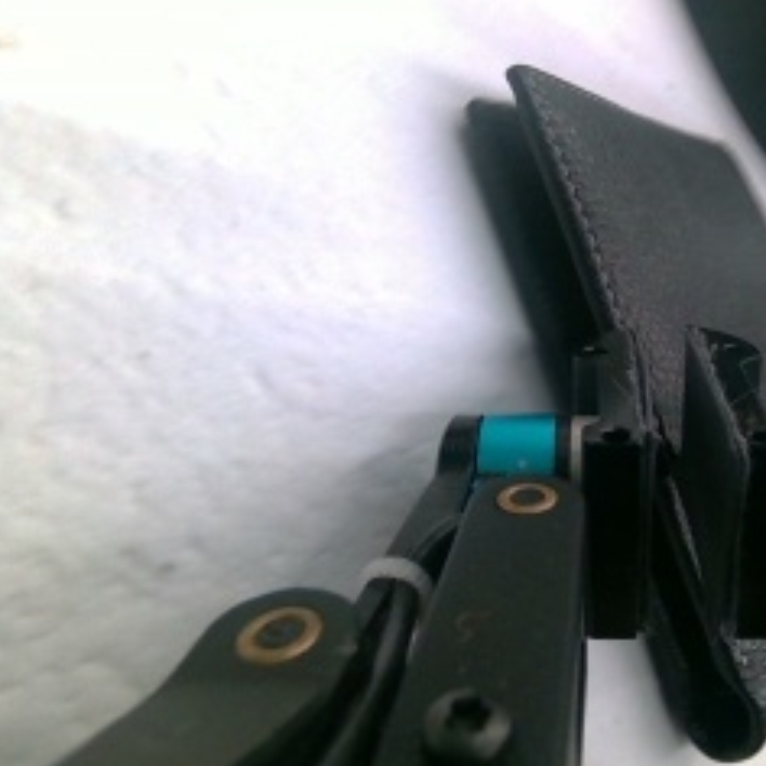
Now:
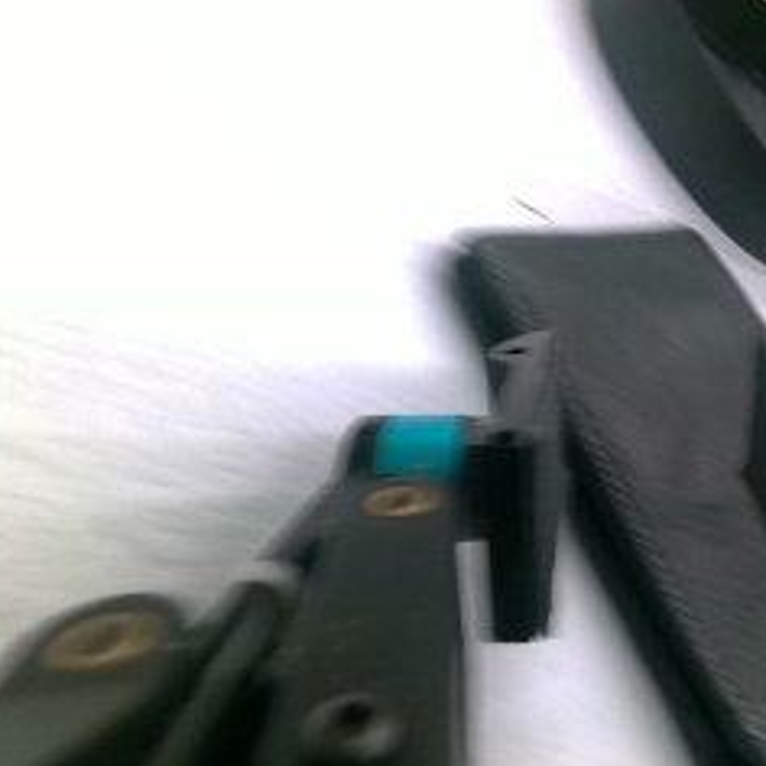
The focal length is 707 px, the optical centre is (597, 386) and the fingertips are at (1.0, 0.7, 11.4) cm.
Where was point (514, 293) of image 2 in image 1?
[564, 168]
